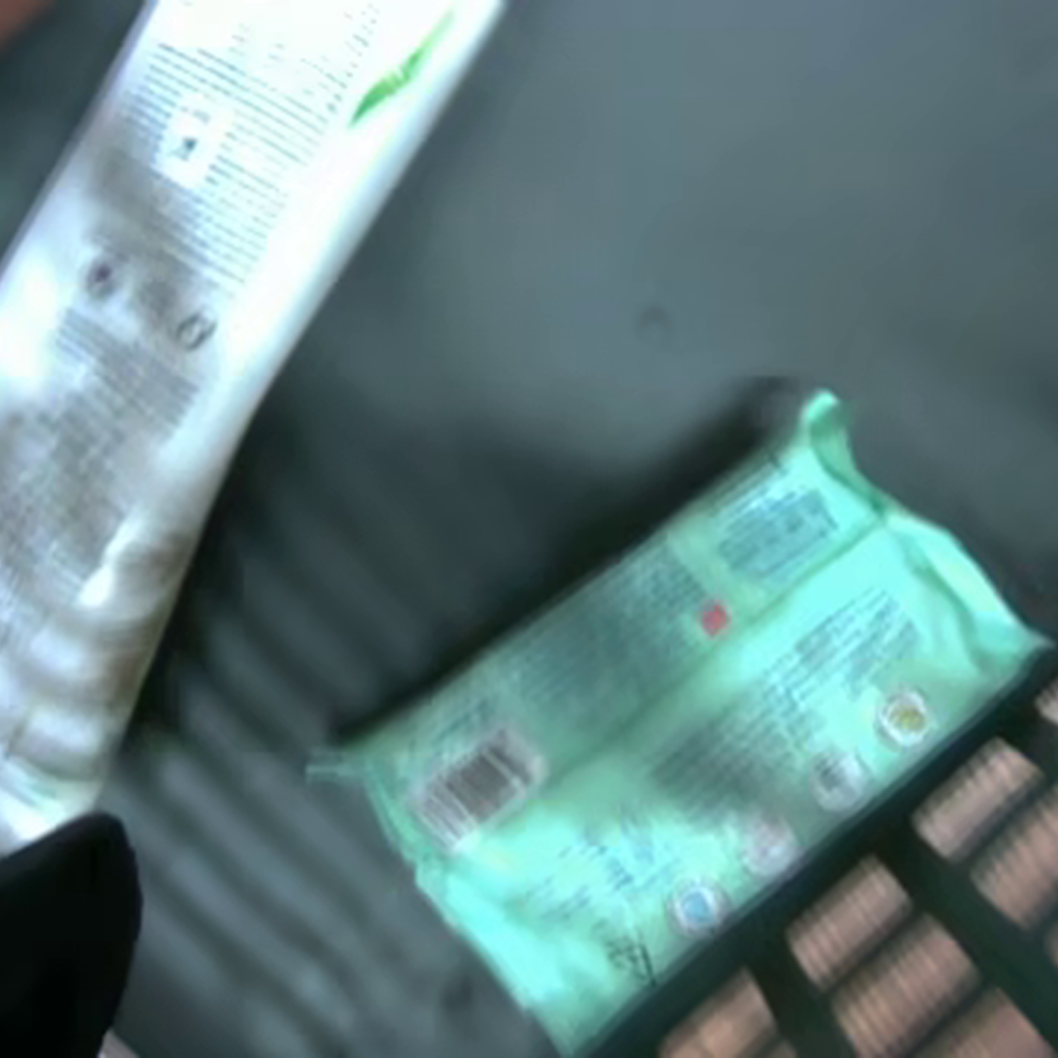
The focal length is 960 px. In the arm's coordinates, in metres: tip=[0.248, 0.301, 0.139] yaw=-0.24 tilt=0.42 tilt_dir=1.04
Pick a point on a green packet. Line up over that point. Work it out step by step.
Green packet: pixel (656, 745)
Spot straight below the gripper: (555, 665)
Gap right in the picture ≈ 0.020 m
Gap up in the picture ≈ -0.016 m
Picture right, in the arm's axes = (cos(yaw), sin(yaw)) = (cos(-0.24), sin(-0.24)) = (0.971, -0.238)
Picture up, in the arm's axes = (-sin(yaw), cos(yaw)) = (0.238, 0.971)
Move = gap right × picture right + gap up × picture up = 0.020 × (0.971, -0.238) + (-0.016) × (0.238, 0.971) = (0.016, -0.020) m
New position = tip + move = (0.248, 0.301) + (0.016, -0.020) = (0.264, 0.281) m
Length of the move = √(0.016² + (-0.020)²) = 0.026 m
Lined up already (within 0.02 m)? 0.026 ≥ 0.02, so no
